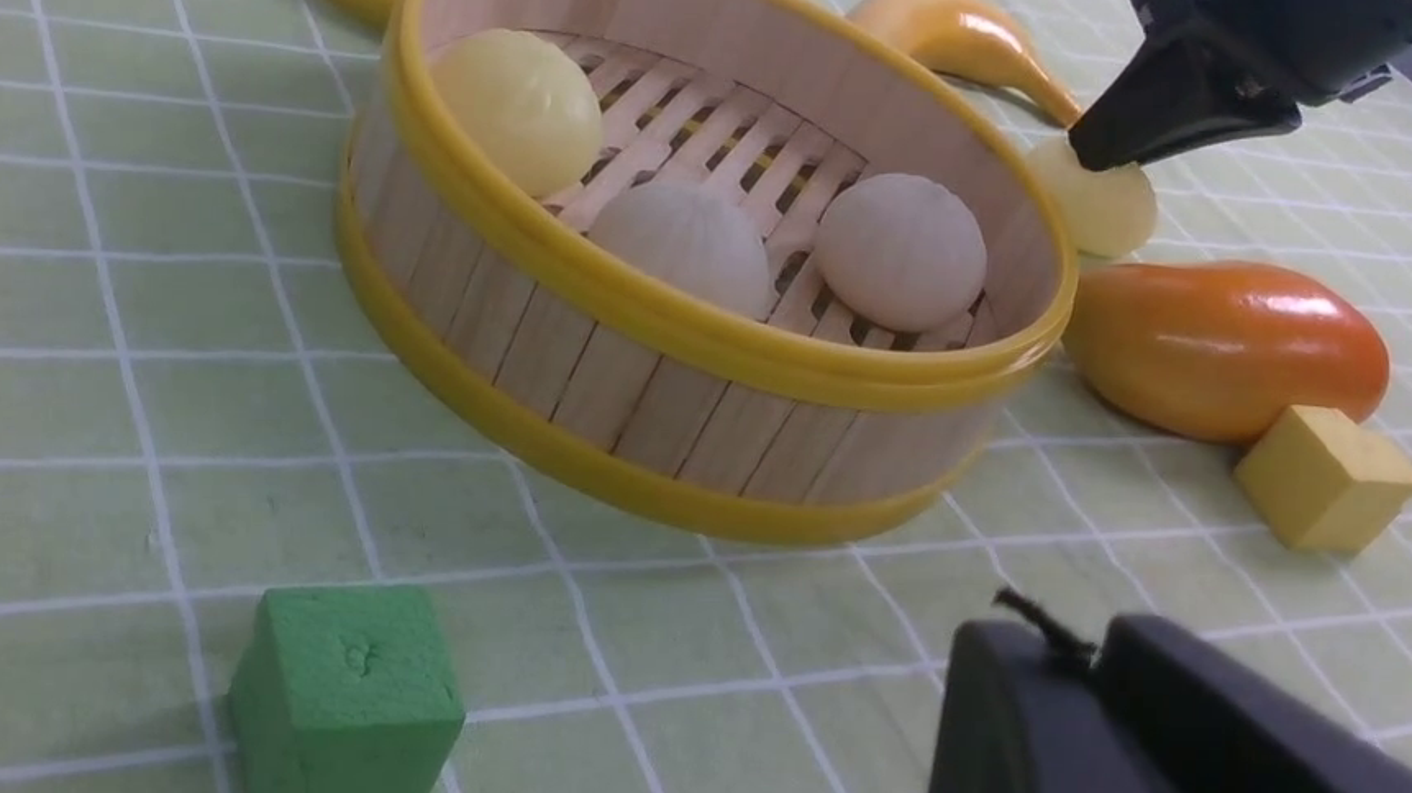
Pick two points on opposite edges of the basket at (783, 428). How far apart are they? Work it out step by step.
Physical size ≈ 18.7 cm
Edges: (379, 88), (1002, 399)
Size in the image = sqrt((1002 - 379)^2 + (399 - 88)^2) = 696 px
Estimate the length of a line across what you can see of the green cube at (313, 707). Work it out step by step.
Physical size ≈ 4.7 cm
Edges: (231, 715), (460, 694)
Size in the image = sqrt((460 - 231)^2 + (715 - 694)^2) = 230 px
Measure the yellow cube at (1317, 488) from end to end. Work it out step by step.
Physical size ≈ 4.7 cm
Edges: (1276, 535), (1370, 431)
Size in the image = sqrt((1370 - 1276)^2 + (535 - 431)^2) = 140 px
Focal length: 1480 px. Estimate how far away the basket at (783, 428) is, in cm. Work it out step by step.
Distance from the camera = focal length * physical size / size in the image = 1480 * 18.7 / 696 = 39.8 cm
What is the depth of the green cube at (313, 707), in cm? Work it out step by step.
Distance from the camera = focal length * physical size / size in the image = 1480 * 4.7 / 230 = 30.2 cm
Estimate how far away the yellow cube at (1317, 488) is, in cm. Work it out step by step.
Distance from the camera = focal length * physical size / size in the image = 1480 * 4.7 / 140 = 49.7 cm
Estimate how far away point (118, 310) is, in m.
0.38
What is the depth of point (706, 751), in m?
0.34
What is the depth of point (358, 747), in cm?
27.5
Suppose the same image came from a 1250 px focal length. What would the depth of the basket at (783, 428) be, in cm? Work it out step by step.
Distance from the camera = focal length * physical size / size in the image = 1250 * 18.7 / 696 = 33.6 cm
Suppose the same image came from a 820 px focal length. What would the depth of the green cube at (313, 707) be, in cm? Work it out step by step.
Distance from the camera = focal length * physical size / size in the image = 820 * 4.7 / 230 = 16.8 cm
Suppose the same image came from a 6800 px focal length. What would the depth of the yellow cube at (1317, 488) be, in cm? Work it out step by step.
Distance from the camera = focal length * physical size / size in the image = 6800 * 4.7 / 140 = 228.3 cm
